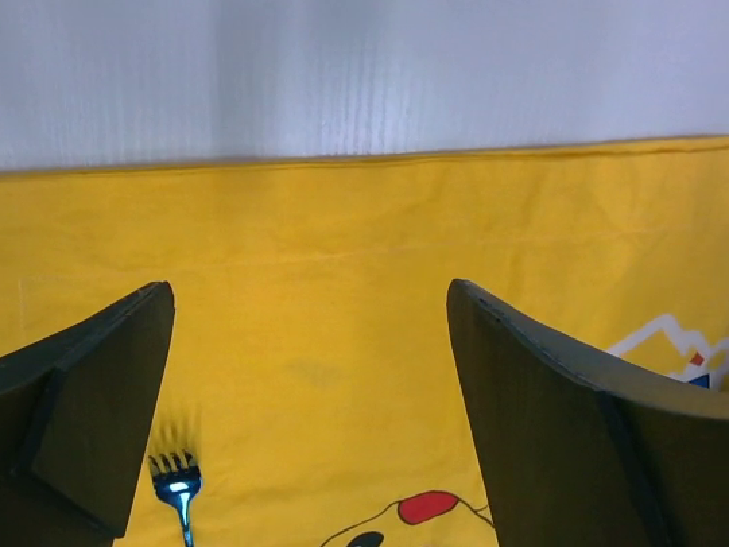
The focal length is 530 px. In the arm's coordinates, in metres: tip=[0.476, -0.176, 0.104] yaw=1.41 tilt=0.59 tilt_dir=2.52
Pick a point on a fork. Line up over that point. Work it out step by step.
Fork: at (177, 473)
Spot straight below the gripper: (256, 209)
Error right in the picture ≈ -0.045 m
Error up in the picture ≈ -0.136 m
Picture right, in the arm's axes = (cos(yaw), sin(yaw)) = (cos(1.41), sin(1.41)) = (0.160, 0.987)
Picture up, in the arm's axes = (-sin(yaw), cos(yaw)) = (-0.987, 0.160)
Move = error right × picture right + error up × picture up = -0.045 × (0.160, 0.987) + (-0.136) × (-0.987, 0.160) = (0.127, -0.066) m
Target = tip + move = (0.476, -0.176) + (0.127, -0.066) = (0.603, -0.242) m
Length of the move = √(0.127² + (-0.066)²) = 0.143 m
Lined up before the move (within 0.02 m)? 0.143 ≥ 0.02, so no
